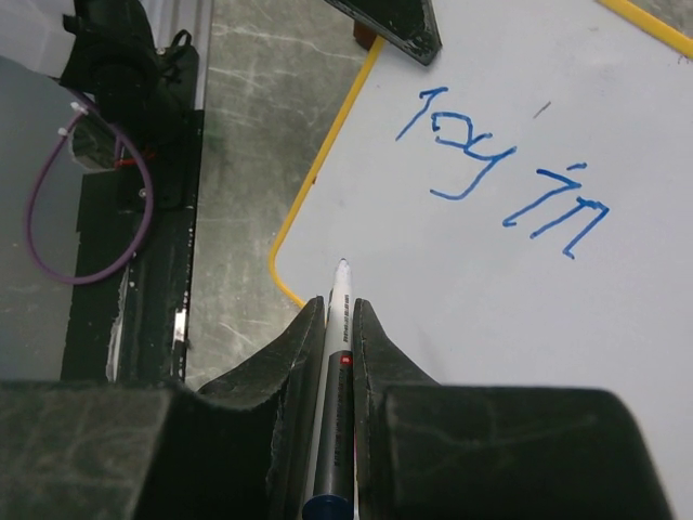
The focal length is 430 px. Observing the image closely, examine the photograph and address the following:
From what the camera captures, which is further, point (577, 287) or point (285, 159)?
point (285, 159)

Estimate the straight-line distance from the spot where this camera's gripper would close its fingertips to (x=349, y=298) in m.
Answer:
0.013

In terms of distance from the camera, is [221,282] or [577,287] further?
[221,282]

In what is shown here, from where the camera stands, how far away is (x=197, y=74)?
18.79 inches

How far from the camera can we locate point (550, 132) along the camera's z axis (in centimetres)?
23.5

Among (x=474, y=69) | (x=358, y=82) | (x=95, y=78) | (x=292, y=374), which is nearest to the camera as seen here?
(x=292, y=374)

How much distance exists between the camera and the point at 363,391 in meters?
0.076

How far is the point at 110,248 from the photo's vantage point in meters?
0.422

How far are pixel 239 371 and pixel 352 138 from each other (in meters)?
0.225

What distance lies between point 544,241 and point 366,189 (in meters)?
0.118

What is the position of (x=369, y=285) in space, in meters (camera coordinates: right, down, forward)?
(0.011, 0.020, 0.315)

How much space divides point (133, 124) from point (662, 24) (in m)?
0.404

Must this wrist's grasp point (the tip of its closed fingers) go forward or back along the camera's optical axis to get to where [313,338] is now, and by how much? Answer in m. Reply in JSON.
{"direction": "back", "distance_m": 0.039}

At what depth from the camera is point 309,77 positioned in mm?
464

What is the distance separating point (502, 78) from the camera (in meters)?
0.237

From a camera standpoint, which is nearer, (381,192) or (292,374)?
(292,374)

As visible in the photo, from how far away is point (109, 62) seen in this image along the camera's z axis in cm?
33.1

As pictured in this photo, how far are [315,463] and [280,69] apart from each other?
1.513 ft

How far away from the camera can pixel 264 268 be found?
40.7cm

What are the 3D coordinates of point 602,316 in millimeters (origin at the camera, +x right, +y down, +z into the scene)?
(147, 35, 251)

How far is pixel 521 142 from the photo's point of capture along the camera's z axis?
243 mm

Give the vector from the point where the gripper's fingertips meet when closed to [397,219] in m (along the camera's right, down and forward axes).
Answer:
(0.034, -0.044, 0.141)

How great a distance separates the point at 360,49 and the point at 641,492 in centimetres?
50.4

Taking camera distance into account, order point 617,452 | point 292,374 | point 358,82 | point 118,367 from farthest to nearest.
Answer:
point 118,367, point 358,82, point 292,374, point 617,452

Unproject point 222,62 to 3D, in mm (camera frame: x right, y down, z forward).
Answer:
(-151, -223, 482)

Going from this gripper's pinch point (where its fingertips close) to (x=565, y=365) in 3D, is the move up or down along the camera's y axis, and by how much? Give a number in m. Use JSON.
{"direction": "down", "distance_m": 0.050}

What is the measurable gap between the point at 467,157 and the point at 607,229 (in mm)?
89
